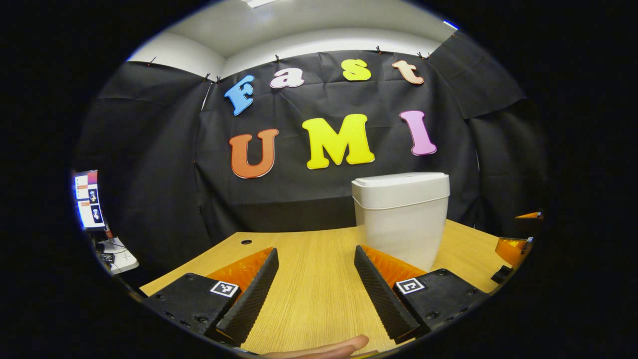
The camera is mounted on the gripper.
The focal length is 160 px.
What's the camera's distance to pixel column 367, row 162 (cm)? Around 72.0 cm.
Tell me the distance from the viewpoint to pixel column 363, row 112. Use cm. About 73.9 cm from the camera.
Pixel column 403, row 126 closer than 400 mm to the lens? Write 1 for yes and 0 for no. 0
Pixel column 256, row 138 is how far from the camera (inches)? Maybe 30.1 in.
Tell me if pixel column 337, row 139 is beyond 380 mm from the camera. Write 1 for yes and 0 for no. 1
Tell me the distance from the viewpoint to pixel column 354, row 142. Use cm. Maybe 73.5 cm.
